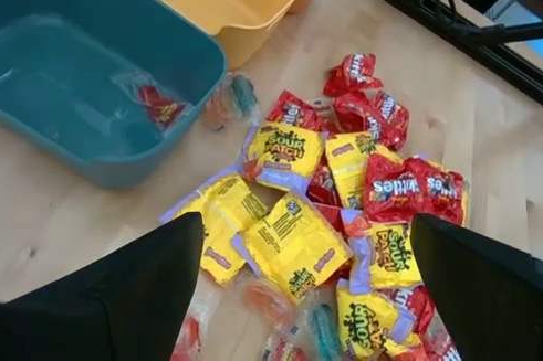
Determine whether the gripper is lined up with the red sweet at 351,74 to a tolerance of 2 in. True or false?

false

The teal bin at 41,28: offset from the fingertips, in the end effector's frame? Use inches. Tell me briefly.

Shift 9.1 in left, 2.5 in up and 9.9 in forward.

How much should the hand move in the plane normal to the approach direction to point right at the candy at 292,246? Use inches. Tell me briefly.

You'd move 0.1 in left and 4.4 in down.

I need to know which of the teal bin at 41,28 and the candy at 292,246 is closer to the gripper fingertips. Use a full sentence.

Weighing the teal bin at 41,28 against the candy at 292,246, the one closer to the hand is the candy.

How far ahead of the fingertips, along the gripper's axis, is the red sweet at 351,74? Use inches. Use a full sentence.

The forward distance from the fingertips along the tool axis to the red sweet at 351,74 is 13.9 in.

